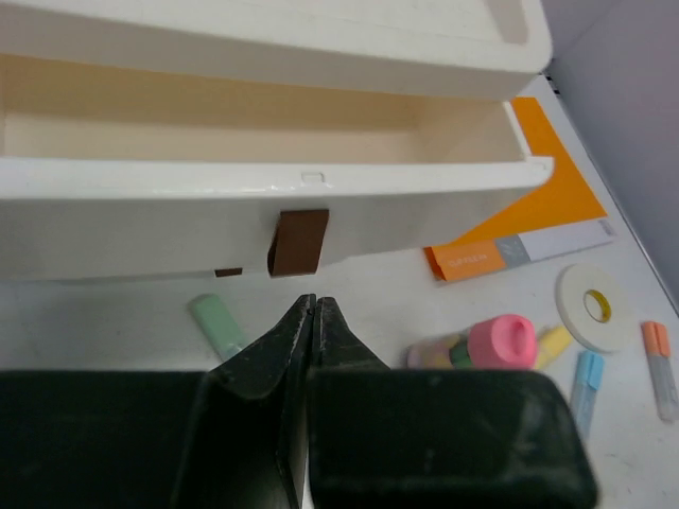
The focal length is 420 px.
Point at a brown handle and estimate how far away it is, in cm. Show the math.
Location: (298, 241)
Edges: (273, 237), (321, 248)
Size in pixels = sqrt((321 - 273)^2 + (248 - 237)^2) = 49 px
Actual size: about 2.1 cm
Distance from the camera = focal length * actual size / size in pixels = 420 * 2.1 / 49 = 18.0 cm
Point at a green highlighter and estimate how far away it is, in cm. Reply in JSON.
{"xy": [218, 323], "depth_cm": 34.0}
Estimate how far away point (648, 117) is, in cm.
61.3
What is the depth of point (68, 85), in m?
0.197
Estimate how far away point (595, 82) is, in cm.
66.8
